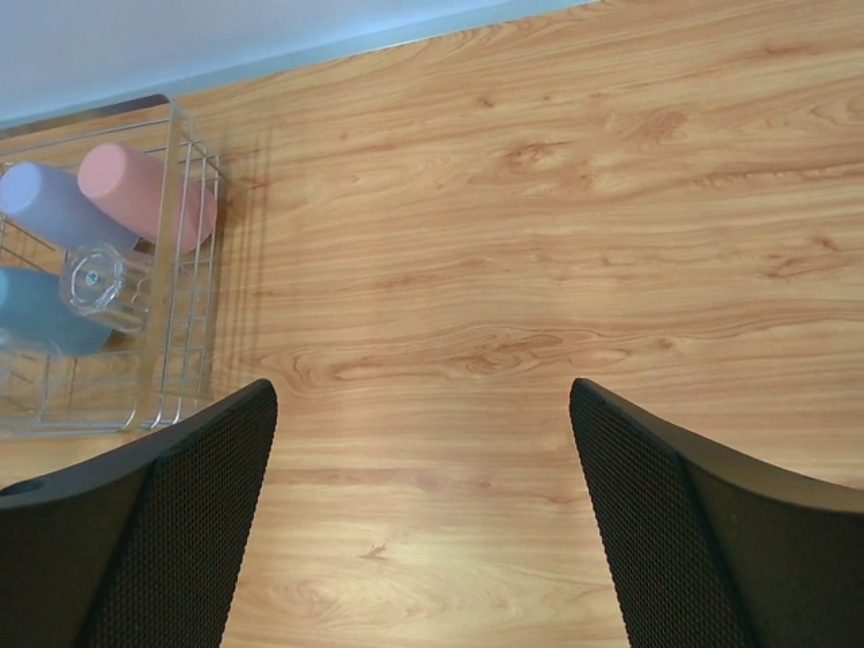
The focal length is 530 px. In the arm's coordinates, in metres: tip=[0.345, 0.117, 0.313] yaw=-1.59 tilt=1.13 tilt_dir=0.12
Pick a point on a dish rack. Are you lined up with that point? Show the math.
Dish rack: at (145, 381)
Where the gripper would land if it went straight down: (529, 432)
Offset right in the picture ≈ -0.286 m
Offset up in the picture ≈ 0.038 m
Picture right, in the arm's axes = (cos(yaw), sin(yaw)) = (cos(-1.59), sin(-1.59)) = (-0.019, -1.000)
Picture up, in the arm's axes = (-sin(yaw), cos(yaw)) = (1.000, -0.019)
Move = offset right × picture right + offset up × picture up = -0.286 × (-0.019, -1.000) + 0.038 × (1.000, -0.019) = (0.043, 0.285) m
Target = tip + move = (0.345, 0.117) + (0.043, 0.285) = (0.388, 0.402) m
Length of the move = √(0.043² + 0.285²) = 0.288 m
Lined up (within 0.02 m)? 0.288 ≥ 0.02, so no
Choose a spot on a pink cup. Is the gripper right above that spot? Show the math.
Pink cup: at (118, 176)
Where the gripper would land if it went straight down: (529, 432)
Offset right in the picture ≈ -0.315 m
Offset up in the picture ≈ 0.207 m
Picture right, in the arm's axes = (cos(yaw), sin(yaw)) = (cos(-1.59), sin(-1.59)) = (-0.019, -1.000)
Picture up, in the arm's axes = (-sin(yaw), cos(yaw)) = (1.000, -0.019)
Move = offset right × picture right + offset up × picture up = -0.315 × (-0.019, -1.000) + 0.207 × (1.000, -0.019) = (0.213, 0.311) m
Target = tip + move = (0.345, 0.117) + (0.213, 0.311) = (0.558, 0.428) m
Length of the move = √(0.213² + 0.311²) = 0.377 m
Lined up (within 0.02 m)? 0.377 ≥ 0.02, so no
